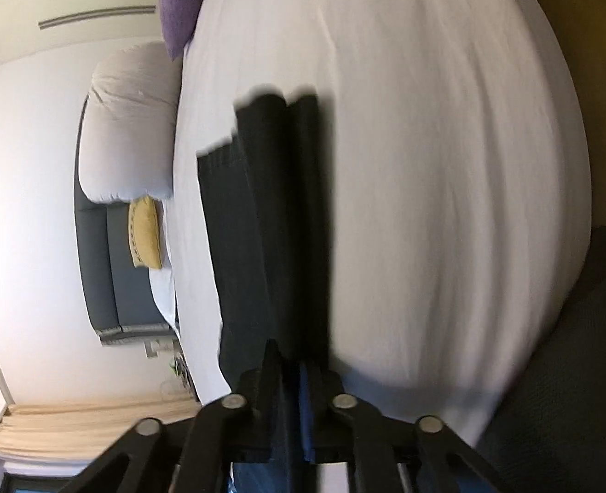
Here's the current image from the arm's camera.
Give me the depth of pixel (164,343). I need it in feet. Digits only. 6.3
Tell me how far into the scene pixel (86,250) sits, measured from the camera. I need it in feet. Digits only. 5.2
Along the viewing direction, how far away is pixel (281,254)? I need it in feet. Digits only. 0.4
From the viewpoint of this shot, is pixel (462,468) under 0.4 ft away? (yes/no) yes
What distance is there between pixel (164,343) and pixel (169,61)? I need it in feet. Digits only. 6.4
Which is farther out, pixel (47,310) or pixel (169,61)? pixel (47,310)
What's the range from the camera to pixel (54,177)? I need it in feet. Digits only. 4.7
